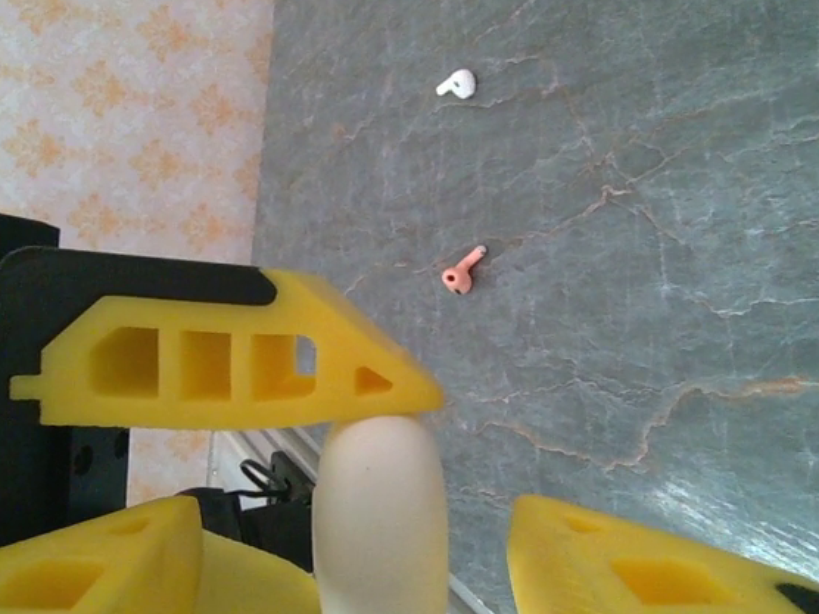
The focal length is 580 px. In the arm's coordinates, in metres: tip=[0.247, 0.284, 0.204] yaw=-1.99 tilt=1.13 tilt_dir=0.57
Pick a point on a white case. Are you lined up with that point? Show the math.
White case: at (379, 532)
Going straight down, the gripper lands at: (357, 522)
Offset right in the image ≈ 0.009 m
Offset up in the image ≈ 0.001 m
Image right, in the arm's axes = (cos(yaw), sin(yaw)) = (cos(-1.99), sin(-1.99)) = (-0.407, -0.913)
Image up, in the arm's axes = (-sin(yaw), cos(yaw)) = (0.913, -0.407)
Move = offset right × image right + offset up × image up = 0.009 × (-0.407, -0.913) + 0.001 × (0.913, -0.407) = (-0.003, -0.009) m
New position = tip + move = (0.247, 0.284) + (-0.003, -0.009) = (0.244, 0.275) m
Length of the move = √((-0.003)² + (-0.009)²) = 0.009 m
Lined up (within 0.02 m)? 0.009 < 0.02, so yes
